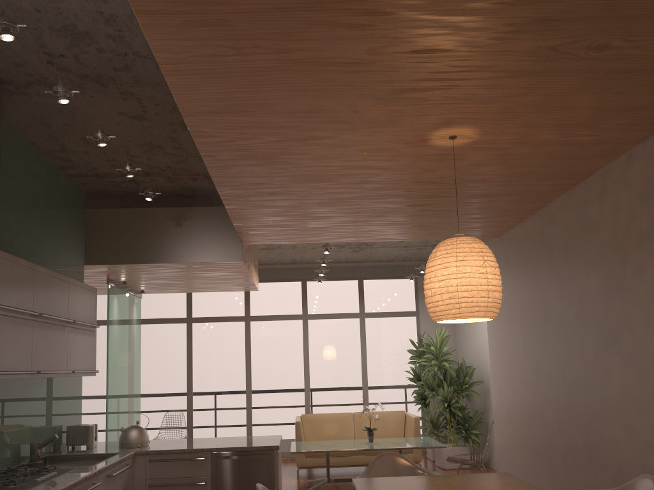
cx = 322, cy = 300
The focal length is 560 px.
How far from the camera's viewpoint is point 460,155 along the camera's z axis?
344cm

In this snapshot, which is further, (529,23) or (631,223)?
(631,223)

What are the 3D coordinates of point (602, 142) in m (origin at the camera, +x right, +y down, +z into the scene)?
(1.64, -0.92, 3.30)

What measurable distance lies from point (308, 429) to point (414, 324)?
285cm

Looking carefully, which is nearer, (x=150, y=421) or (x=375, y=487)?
(x=375, y=487)

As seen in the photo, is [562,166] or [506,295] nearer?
[562,166]

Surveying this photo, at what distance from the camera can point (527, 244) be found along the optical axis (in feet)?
16.4

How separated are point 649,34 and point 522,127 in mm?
867

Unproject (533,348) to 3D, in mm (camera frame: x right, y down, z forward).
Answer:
(1841, 428, 4927)

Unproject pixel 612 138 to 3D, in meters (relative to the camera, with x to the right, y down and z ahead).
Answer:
(1.67, -0.93, 3.25)

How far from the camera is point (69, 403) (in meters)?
5.12

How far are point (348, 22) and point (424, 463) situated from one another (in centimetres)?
776

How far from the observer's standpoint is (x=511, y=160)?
11.6 ft

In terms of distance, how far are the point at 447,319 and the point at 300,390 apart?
283 inches

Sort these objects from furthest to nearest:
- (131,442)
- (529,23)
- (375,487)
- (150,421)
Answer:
1. (150,421)
2. (131,442)
3. (375,487)
4. (529,23)

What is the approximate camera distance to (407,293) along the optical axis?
10.2 m

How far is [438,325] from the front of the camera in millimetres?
10115

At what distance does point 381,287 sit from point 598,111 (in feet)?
24.0

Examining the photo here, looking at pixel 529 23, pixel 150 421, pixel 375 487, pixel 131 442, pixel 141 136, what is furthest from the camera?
pixel 150 421

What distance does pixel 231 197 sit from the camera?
4.11m

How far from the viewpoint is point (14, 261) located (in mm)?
3443

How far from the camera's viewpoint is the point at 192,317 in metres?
9.95

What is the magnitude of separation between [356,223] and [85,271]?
2.96m
